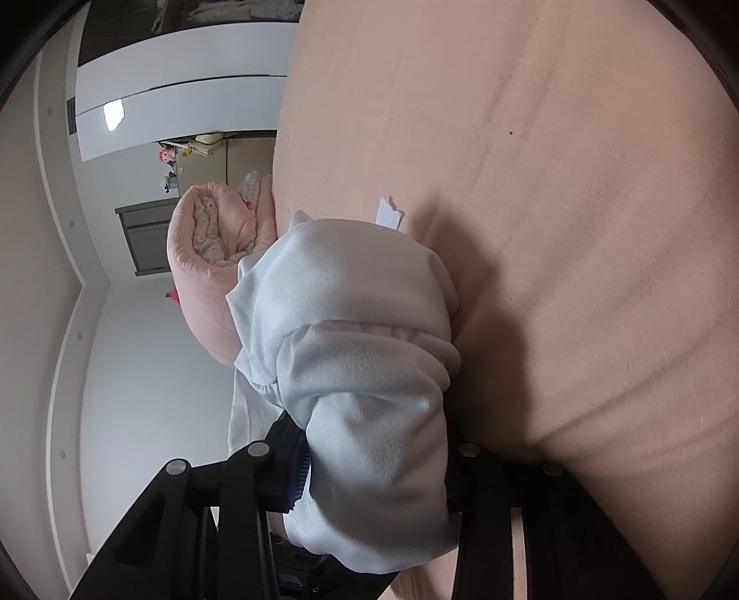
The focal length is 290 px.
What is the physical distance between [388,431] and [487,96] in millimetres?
108

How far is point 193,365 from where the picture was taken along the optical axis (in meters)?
1.995

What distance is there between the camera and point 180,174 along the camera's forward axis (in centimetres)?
141.6

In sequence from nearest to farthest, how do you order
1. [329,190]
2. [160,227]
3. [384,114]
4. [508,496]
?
1. [508,496]
2. [384,114]
3. [329,190]
4. [160,227]

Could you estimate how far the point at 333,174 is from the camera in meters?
0.239

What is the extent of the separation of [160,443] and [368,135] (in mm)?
2197

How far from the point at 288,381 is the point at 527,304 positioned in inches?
2.79

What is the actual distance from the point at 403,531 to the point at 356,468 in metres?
0.024

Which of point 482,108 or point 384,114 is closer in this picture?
point 482,108

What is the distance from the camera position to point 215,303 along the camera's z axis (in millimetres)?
731

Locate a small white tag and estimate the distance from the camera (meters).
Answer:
[388, 213], 0.146 meters

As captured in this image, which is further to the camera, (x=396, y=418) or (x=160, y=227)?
(x=160, y=227)

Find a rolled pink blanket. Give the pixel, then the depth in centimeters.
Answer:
(208, 258), 73.8 centimeters

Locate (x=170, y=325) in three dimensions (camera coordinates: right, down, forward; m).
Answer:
(-1.796, -0.001, 2.169)

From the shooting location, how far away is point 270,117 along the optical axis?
51.12 inches

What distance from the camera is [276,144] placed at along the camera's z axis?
923 mm

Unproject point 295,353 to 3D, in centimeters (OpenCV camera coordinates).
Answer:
(-2.0, 0.8, 7.6)

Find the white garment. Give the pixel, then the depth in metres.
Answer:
(360, 378), 0.071 metres

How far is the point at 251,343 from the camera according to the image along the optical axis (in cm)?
9.9

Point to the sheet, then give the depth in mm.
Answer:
[577,230], 53 mm

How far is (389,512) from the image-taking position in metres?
0.064
